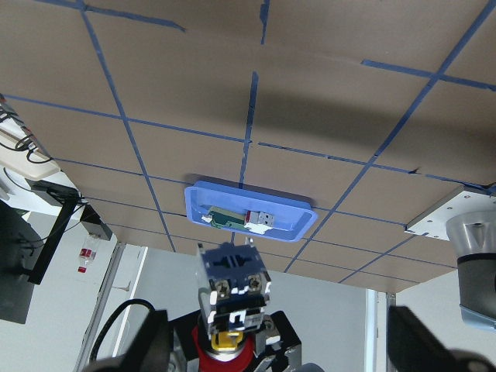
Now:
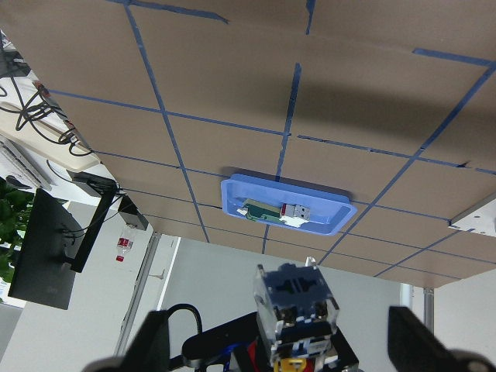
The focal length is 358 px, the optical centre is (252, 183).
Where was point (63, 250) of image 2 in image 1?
[20, 262]
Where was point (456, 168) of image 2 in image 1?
[408, 174]
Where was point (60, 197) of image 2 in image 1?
[18, 207]
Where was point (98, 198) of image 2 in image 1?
[58, 208]
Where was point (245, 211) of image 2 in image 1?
[210, 219]
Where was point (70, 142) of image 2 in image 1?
[28, 149]
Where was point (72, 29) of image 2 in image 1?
[27, 33]
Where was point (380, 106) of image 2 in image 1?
[334, 115]
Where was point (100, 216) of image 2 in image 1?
[60, 226]
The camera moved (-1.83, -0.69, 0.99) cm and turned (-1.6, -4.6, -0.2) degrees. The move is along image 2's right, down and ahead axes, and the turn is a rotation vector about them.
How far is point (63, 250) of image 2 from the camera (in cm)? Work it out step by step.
Same point in image 1: (20, 262)
Lens distortion: small
Corrected for the turn = (20, 262) rotated by (1.6, 4.6, 0.2) degrees = (60, 247)
Parallax in x = 60 − 63 = -3 px, too small to triangulate
Estimated depth ≈ 125.1 cm
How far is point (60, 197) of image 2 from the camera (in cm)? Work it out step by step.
Same point in image 1: (18, 207)
Lens distortion: small
Corrected for the turn = (18, 207) rotated by (1.6, 4.6, 0.2) degrees = (57, 195)
Parallax in x = 57 − 60 = -3 px, too small to triangulate
Estimated depth ≈ 162.1 cm
